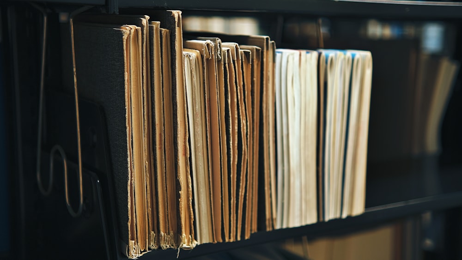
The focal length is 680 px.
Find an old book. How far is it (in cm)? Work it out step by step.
Pixel: (144, 129)
Opposite edges: (126, 16), (146, 249)
Apparent size = √((146 − 126)² + (249 − 16)²) = 234 px
True size ≈ 24.6 cm
Depth = focal length × true size ÷ apparent size = 680 × 24.6 ÷ 234 = 71.5 cm
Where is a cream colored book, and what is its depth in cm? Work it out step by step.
Pixel: (212, 128)
Opposite edges: (205, 41), (219, 240)
Apparent size = √((219 − 205)² + (240 − 41)²) = 199 px
True size ≈ 22.0 cm
Depth = focal length × true size ÷ apparent size = 680 × 22.0 ÷ 199 = 75.2 cm
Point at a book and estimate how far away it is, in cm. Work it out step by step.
Pixel: (117, 116)
Opposite edges: (100, 25), (139, 254)
Apparent size = √((139 − 100)² + (254 − 25)²) = 232 px
True size ≈ 24.4 cm
Depth = focal length × true size ÷ apparent size = 680 × 24.4 ÷ 232 = 71.5 cm
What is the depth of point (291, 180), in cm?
82.0
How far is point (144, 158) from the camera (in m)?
0.714
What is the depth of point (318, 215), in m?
0.854
